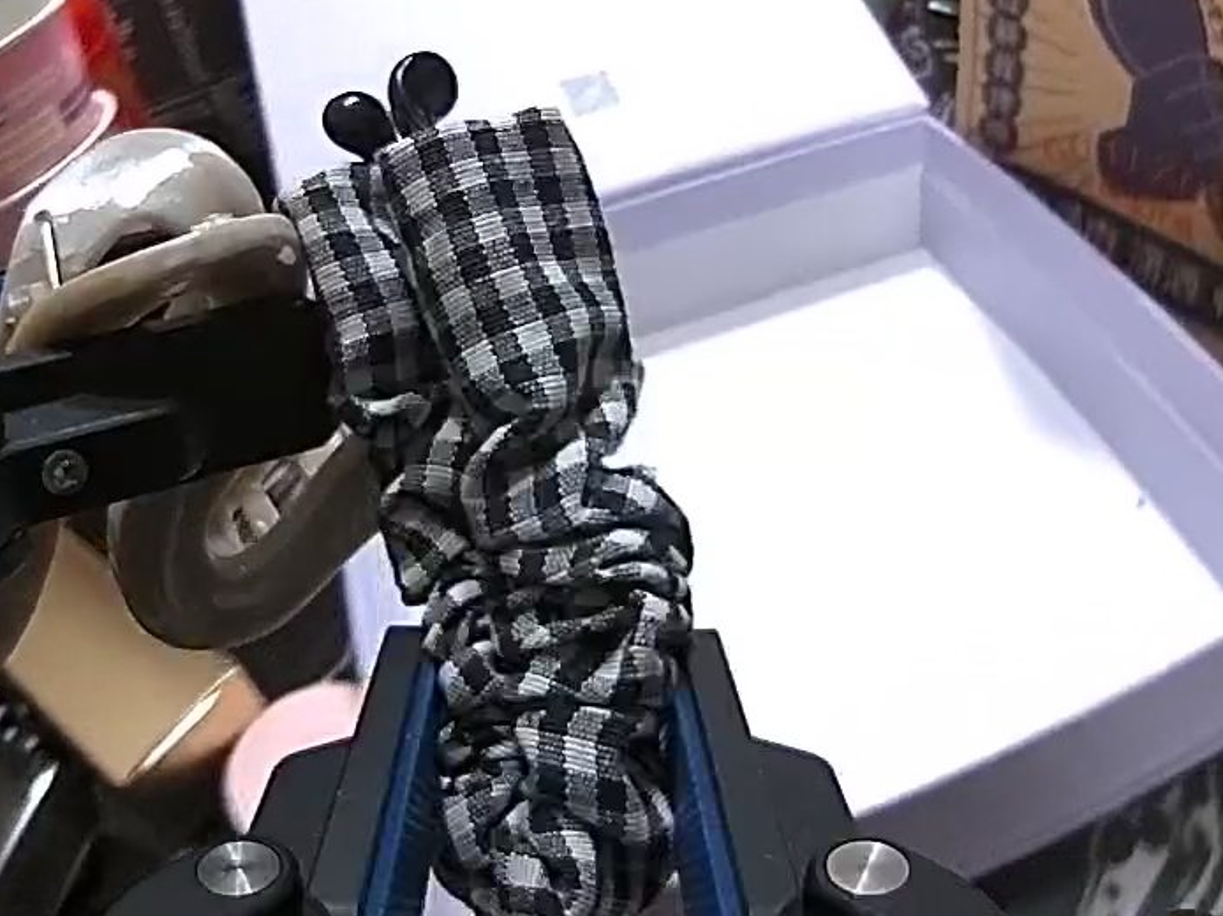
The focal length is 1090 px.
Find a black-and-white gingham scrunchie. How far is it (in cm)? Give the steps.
Location: (462, 254)
Edges: (391, 559), (666, 496)
Size in the image = sqrt((666 - 391)^2 + (559 - 496)^2) = 282 px
Actual size: about 3.1 cm
Depth = focal length * actual size / size in the image = 1090 * 3.1 / 282 = 12.0 cm
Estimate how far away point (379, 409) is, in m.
0.115
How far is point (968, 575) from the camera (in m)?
0.278
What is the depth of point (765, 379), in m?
0.353
